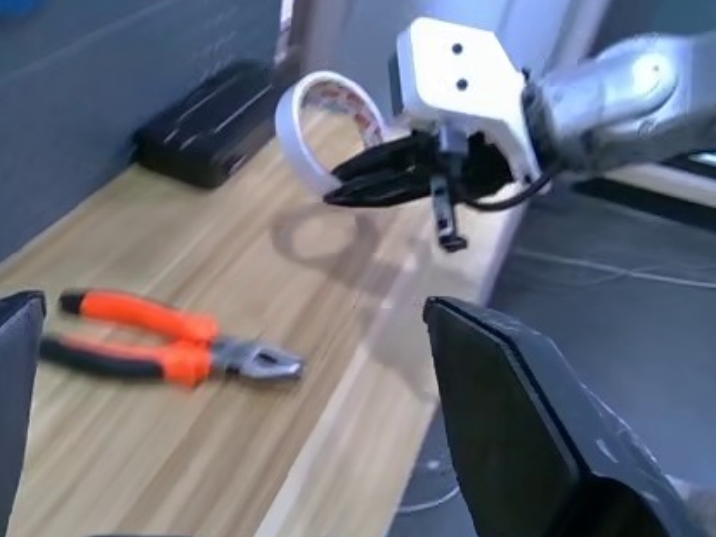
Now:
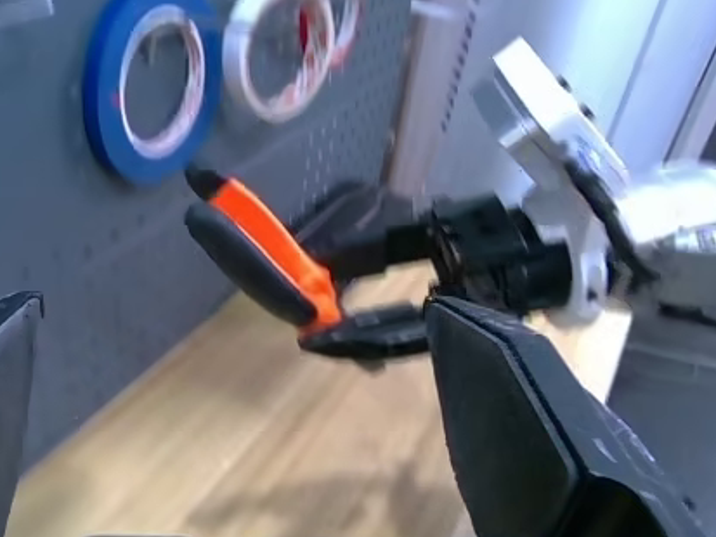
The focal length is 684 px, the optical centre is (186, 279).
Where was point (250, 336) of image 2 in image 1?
[135, 209]
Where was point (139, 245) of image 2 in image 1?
out of view
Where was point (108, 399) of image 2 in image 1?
out of view
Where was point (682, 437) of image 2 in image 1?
[571, 336]
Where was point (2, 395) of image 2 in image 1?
on the gripper
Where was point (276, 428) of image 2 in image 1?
[158, 295]
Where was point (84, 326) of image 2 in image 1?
out of view
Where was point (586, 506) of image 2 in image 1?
on the gripper
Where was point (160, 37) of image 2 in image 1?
out of view
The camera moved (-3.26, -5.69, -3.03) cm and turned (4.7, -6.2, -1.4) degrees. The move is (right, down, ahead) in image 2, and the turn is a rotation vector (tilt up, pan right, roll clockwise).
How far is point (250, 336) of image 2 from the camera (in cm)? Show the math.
Same point in image 1: (135, 209)
Lens distortion: small
Without the rotation = (135, 209) rotated by (-4.7, 6.2, 1.4) degrees = (210, 265)
Disparity in y = 265 - 336 = -71 px
Pixels from centre = 265 - 279 = -14 px
Depth = (focal length × move down - pixels from centre × move ahead) / disparity = (684 × (-5.69) - (-14) × (-3.03)) / (-71) = (-3891.96 - 42.42) / (-71) = -3934.38 / (-71) = 55.4 cm
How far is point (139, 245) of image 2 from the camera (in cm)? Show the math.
Same point in image 1: out of view, so can't triangulate
Depth by eye ≈ 45.0 cm
